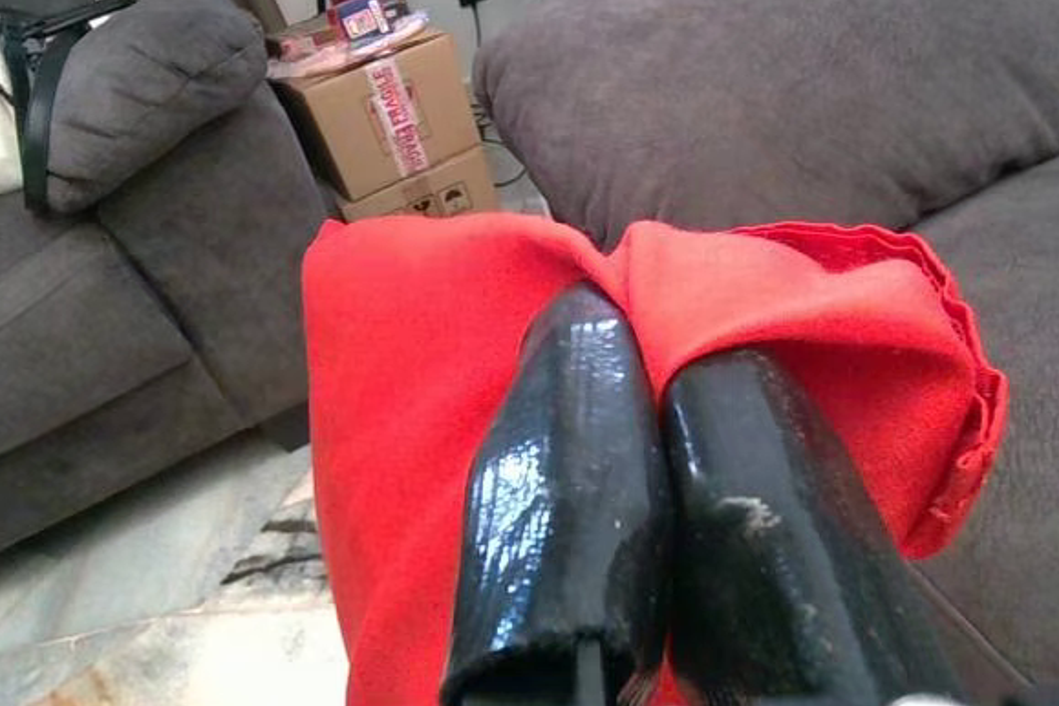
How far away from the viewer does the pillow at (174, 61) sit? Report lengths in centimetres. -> around 71.9 centimetres
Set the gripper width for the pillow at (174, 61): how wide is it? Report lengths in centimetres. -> around 14.7 centimetres
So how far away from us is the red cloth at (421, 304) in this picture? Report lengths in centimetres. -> around 12.4 centimetres
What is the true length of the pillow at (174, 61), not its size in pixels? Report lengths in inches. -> around 9.2 inches
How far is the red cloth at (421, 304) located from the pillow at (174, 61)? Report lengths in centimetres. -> around 74.6 centimetres
